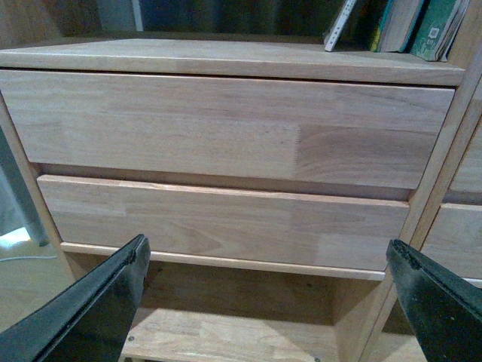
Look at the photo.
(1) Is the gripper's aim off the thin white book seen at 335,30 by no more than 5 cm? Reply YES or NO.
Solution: NO
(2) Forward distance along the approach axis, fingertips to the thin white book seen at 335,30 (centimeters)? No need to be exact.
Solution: Ignoring sideways offset, the thin white book seen at 335,30 is ahead of the fingertips along the approach axis by 36 cm.
